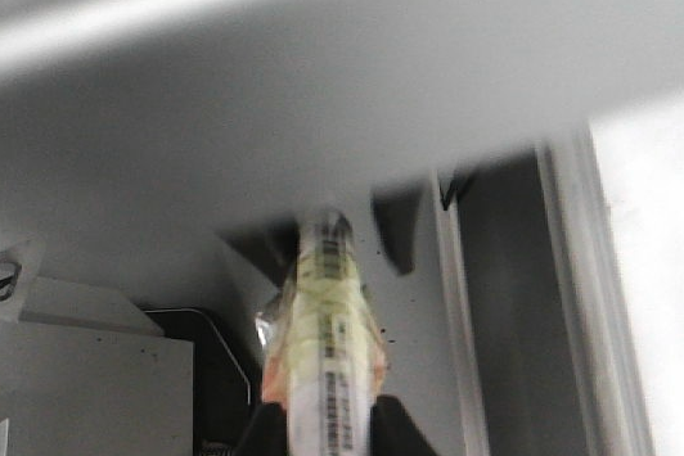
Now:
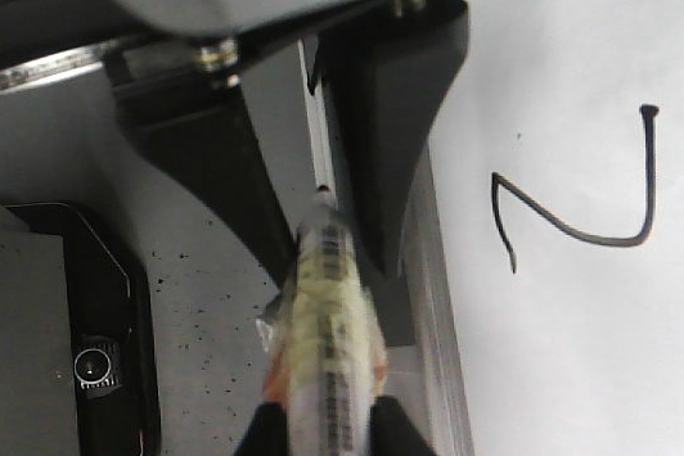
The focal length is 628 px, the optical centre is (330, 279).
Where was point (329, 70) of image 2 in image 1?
moved
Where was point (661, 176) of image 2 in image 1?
out of view
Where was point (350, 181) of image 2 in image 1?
moved
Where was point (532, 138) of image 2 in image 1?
out of view
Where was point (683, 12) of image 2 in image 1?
out of view
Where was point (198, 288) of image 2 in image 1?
hidden
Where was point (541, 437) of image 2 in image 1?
out of view
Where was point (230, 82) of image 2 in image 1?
moved
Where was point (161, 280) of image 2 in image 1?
hidden
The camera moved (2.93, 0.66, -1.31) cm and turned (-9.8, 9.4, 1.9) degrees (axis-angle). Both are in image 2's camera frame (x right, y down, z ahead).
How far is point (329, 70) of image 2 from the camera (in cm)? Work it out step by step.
Match in image 1: it moved, so can't triangulate
Depth by eye ≈ 14.1 cm
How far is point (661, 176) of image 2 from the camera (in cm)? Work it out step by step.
Match in image 1: out of view, so can't triangulate
Depth by eye ≈ 21.3 cm
